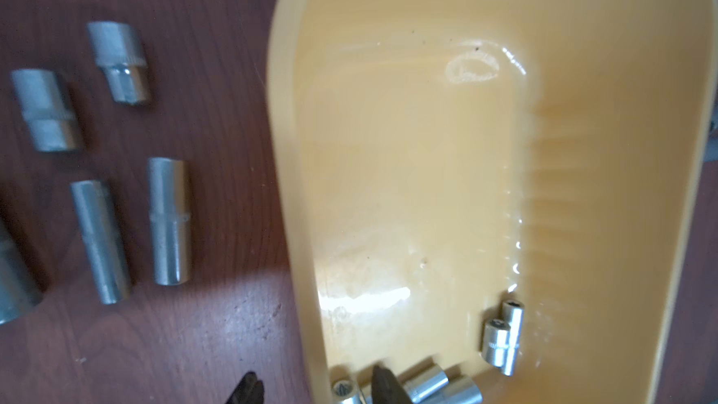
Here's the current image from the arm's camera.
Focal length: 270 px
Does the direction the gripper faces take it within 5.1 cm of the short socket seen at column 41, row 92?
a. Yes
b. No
b
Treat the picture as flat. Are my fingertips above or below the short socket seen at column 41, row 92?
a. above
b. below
b
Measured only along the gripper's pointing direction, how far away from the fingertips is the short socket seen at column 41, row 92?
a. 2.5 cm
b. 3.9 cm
b
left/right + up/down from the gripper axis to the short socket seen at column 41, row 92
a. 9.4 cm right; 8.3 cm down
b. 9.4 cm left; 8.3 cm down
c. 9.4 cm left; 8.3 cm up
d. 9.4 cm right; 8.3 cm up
c
